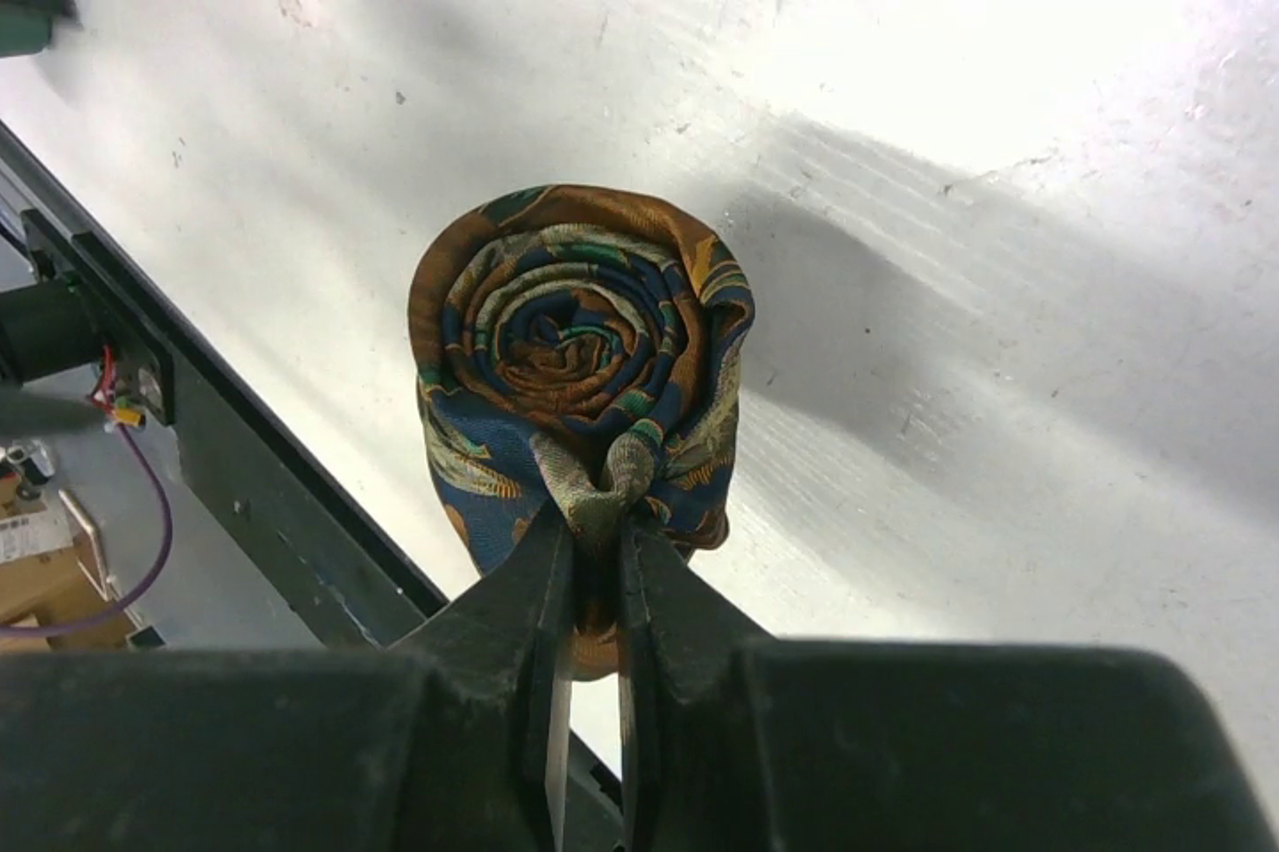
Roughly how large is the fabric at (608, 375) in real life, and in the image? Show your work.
True size ≈ 6.0 cm
Edges: (418, 382), (737, 371)
Apparent size = √((737 − 418)² + (382 − 371)²) = 319 px
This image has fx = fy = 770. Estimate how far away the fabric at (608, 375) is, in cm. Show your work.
Distance from the camera = focal length × true size ÷ apparent size = 770 × 6.0 ÷ 319 = 14.5 cm
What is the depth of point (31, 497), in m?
1.010
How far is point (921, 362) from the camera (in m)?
0.188
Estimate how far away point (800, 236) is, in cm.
19.6
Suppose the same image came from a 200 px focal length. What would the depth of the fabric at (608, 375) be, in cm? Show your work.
Distance from the camera = focal length × true size ÷ apparent size = 200 × 6.0 ÷ 319 = 3.8 cm
